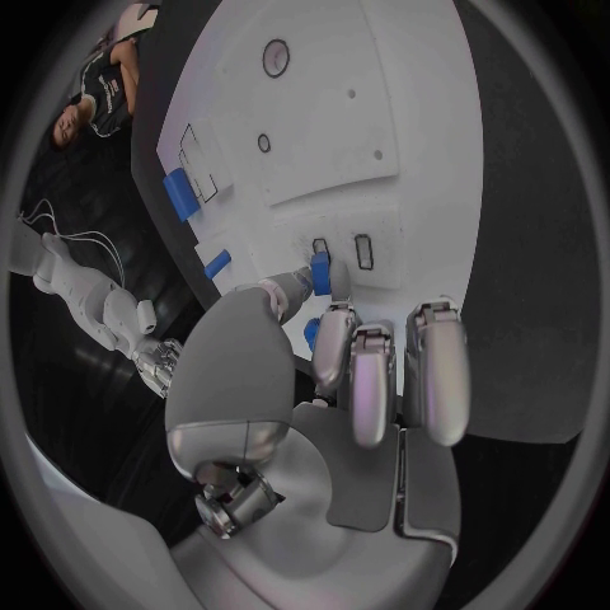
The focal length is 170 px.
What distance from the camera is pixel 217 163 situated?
13.8 cm

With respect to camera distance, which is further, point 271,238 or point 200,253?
point 200,253

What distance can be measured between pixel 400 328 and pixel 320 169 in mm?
129

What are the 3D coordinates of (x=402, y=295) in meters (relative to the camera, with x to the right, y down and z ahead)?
(0.078, -0.007, 0.130)

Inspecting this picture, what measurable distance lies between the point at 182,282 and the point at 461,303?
1.19 m

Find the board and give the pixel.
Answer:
(381, 103)

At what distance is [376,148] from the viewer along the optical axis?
0.08 meters

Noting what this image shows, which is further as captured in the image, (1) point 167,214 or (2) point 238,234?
(1) point 167,214

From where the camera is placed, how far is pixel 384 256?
0.371 feet

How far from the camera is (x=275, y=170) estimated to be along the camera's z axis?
11.7 centimetres

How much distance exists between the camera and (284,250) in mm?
163

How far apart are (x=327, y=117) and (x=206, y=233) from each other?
9.36 inches

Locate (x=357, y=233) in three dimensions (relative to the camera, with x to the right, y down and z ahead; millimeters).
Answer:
(35, -41, 114)

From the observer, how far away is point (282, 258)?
0.561 ft

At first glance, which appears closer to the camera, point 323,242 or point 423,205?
point 423,205

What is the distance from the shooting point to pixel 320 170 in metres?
0.10

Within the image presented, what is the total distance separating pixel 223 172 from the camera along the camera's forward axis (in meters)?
0.14

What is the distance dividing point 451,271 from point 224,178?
0.696 feet
